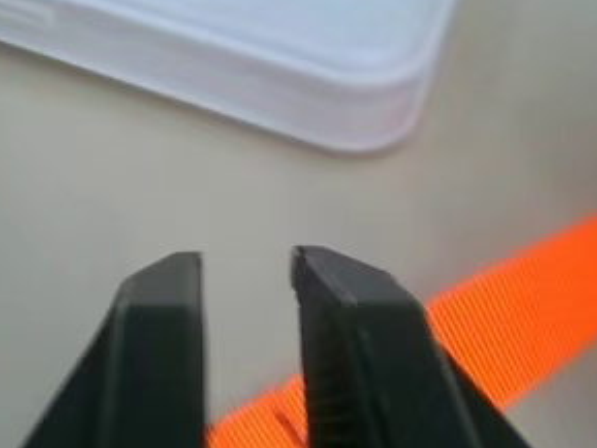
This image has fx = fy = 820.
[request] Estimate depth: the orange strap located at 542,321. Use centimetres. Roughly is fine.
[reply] 16cm from the camera.
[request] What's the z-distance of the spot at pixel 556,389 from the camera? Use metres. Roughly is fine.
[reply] I'd say 0.16m.
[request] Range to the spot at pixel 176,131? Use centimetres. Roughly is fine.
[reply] Its depth is about 18cm.
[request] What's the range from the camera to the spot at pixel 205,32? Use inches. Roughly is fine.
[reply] Looks like 6in.
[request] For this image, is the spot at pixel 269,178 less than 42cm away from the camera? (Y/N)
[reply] Y
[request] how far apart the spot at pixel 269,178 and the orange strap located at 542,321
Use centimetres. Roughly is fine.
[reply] Around 6cm, point to point.
